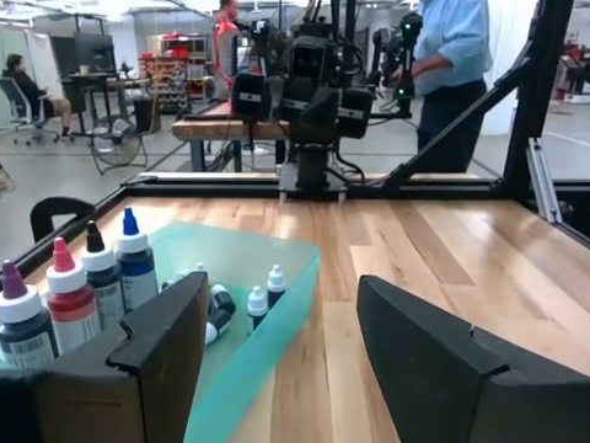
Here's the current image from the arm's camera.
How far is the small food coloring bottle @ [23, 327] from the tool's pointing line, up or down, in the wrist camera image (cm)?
The up/down move of the end effector in its own frame that lines it up with the small food coloring bottle @ [23, 327] is 10.3 centimetres down.
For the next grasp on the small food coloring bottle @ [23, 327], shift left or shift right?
Horizontally, the small food coloring bottle @ [23, 327] is offset from the gripper to the left.
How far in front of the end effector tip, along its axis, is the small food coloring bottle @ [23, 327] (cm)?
The small food coloring bottle @ [23, 327] lies ahead of the gripper tips, along the gripper axis, by 13.4 centimetres.
